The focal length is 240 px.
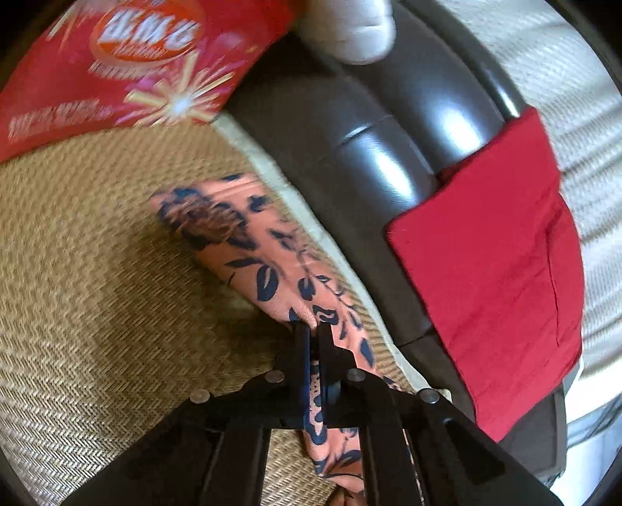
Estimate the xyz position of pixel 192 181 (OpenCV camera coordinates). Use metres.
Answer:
(-0.095, -0.069, 0.169)

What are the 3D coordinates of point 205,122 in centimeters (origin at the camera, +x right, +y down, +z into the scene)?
(-12.6, -17.4, 23.0)

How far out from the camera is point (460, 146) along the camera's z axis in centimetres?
28.1

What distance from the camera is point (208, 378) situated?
0.118 metres

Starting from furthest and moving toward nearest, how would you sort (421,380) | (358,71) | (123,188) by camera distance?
(421,380), (358,71), (123,188)

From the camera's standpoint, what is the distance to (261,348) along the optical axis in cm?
15.2

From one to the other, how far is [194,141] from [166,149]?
4.0cm

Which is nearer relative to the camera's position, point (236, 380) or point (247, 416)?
point (247, 416)

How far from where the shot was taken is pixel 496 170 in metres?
0.291

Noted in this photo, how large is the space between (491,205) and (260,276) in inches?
15.33

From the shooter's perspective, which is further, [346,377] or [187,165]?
[187,165]

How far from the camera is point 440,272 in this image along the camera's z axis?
1.030ft

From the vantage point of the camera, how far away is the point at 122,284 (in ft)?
0.339

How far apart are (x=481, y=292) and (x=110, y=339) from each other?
1.492 feet

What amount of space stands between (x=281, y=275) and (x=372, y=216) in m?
0.212

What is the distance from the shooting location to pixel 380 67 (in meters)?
0.253

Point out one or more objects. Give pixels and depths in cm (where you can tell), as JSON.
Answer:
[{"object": "red cloth", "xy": [493, 248], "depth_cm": 31.5}, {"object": "red bag", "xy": [128, 66]}, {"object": "mat", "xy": [89, 252]}]

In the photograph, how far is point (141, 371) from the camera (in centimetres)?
9.3
